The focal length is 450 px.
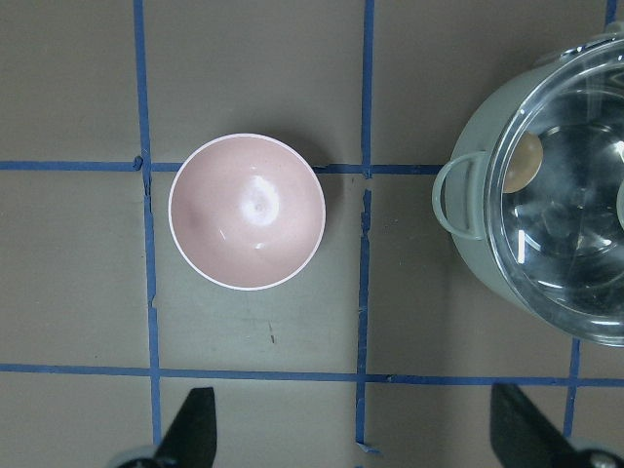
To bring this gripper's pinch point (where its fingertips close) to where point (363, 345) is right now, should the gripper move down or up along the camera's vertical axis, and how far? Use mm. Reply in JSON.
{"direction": "down", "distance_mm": 69}

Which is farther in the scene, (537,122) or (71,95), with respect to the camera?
(71,95)

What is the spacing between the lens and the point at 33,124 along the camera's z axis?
0.487 m

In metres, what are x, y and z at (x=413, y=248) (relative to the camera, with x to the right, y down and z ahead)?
(0.107, 0.016, 0.494)

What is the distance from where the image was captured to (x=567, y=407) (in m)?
0.514

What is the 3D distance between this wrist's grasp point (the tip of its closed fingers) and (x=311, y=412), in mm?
395

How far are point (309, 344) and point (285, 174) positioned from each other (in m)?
0.196

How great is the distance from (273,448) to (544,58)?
0.524 m

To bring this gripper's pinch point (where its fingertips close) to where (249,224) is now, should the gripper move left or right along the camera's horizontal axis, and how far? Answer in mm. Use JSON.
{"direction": "left", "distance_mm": 84}

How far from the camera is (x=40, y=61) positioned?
0.478m

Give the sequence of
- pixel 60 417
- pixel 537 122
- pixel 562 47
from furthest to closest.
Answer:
1. pixel 60 417
2. pixel 562 47
3. pixel 537 122

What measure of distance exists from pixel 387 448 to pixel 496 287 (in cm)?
25.5

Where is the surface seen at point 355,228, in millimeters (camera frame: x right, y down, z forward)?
(43, -5, 493)

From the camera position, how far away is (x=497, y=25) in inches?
18.03

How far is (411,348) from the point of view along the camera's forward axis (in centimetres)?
51.0

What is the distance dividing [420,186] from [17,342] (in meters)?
0.496

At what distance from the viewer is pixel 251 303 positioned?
0.509 meters

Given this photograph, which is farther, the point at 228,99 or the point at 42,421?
the point at 42,421

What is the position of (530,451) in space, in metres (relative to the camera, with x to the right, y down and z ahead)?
(0.056, 0.058, 0.118)

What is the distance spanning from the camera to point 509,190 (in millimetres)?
412

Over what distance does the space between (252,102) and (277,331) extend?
0.253m

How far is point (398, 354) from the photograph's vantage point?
51.1 centimetres

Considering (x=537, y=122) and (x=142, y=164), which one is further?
(x=142, y=164)

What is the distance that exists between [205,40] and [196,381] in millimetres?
378

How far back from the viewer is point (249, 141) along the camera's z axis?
0.425 meters

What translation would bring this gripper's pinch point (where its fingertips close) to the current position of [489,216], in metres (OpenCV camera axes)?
(0.127, -0.071, 0.201)

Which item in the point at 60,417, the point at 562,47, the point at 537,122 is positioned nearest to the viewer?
the point at 537,122
